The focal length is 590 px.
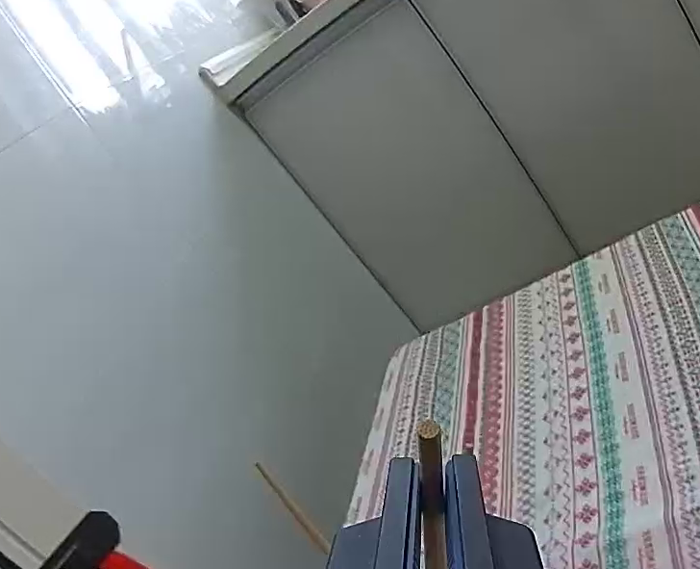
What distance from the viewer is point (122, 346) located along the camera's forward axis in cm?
72.4

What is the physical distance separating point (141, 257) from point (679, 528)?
733mm

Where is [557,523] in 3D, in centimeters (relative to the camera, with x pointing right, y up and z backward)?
(16.7, -19.6, -43.7)

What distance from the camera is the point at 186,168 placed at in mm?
960

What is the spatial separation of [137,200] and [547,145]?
0.719 m

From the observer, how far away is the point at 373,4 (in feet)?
3.186

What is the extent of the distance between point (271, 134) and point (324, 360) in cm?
46.7

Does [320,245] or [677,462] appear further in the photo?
[320,245]

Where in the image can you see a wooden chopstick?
(427,511)

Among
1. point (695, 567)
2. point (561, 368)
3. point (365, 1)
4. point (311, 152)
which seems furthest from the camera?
point (311, 152)

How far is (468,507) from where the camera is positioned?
0.097m

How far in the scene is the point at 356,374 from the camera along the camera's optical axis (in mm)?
1091

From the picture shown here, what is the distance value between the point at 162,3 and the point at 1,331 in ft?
2.639

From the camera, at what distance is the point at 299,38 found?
102.4 centimetres

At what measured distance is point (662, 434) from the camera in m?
0.431

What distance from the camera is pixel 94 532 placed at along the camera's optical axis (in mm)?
219

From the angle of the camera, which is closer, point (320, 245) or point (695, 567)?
point (695, 567)

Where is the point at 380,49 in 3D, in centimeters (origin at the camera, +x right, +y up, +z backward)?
(4.5, 42.6, -101.6)
